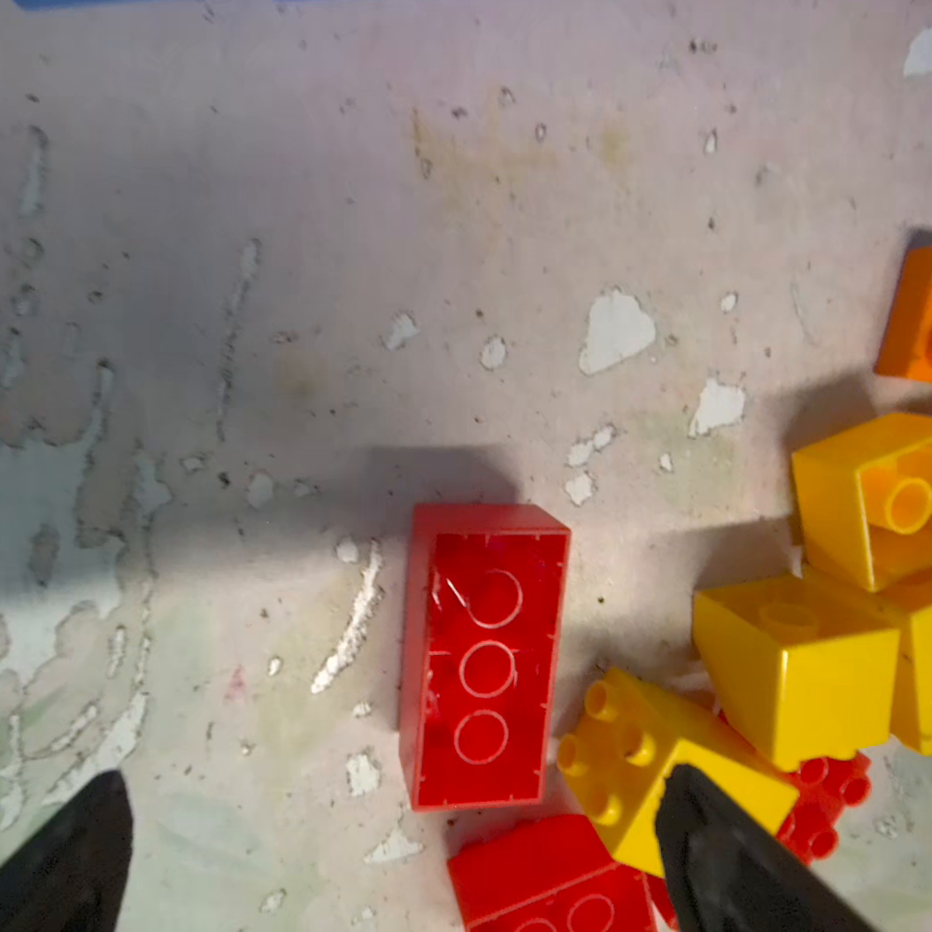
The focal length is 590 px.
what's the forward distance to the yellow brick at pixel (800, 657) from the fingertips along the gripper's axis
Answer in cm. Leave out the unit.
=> 3.9
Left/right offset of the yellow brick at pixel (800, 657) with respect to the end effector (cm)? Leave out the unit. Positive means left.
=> -9.3
